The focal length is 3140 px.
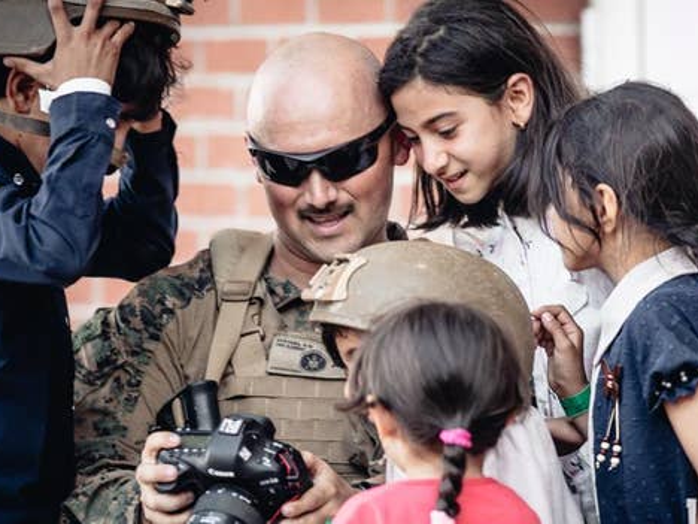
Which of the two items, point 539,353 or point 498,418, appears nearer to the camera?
point 498,418

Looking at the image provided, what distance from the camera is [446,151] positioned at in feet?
21.0

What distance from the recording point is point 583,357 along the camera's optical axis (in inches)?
241

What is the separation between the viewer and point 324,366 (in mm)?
6392

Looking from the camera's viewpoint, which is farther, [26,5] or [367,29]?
[367,29]

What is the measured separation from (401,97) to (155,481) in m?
1.22

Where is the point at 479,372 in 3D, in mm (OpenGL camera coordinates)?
(203, -172, -4879)

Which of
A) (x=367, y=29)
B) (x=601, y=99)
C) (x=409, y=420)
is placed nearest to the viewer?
(x=409, y=420)

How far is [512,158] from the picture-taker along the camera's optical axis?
6.48 metres

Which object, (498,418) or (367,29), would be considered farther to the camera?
(367,29)

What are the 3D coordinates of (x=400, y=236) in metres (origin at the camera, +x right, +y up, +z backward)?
(0.11, 0.06, -6.89)

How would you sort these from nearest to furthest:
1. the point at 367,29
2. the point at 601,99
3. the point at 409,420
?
the point at 409,420 < the point at 601,99 < the point at 367,29

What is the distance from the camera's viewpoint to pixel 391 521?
4.89 meters

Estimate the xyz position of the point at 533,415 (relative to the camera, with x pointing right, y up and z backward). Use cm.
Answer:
(33, -27, -562)

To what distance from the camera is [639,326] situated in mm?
5608

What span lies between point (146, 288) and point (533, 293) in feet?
2.72

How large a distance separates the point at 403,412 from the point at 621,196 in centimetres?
101

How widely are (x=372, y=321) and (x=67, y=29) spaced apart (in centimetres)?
88

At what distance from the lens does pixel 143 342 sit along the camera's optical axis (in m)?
6.53

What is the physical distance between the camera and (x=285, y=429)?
20.8 feet

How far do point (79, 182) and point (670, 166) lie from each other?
108cm

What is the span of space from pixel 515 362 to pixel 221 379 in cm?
145

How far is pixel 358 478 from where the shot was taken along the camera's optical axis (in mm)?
6297
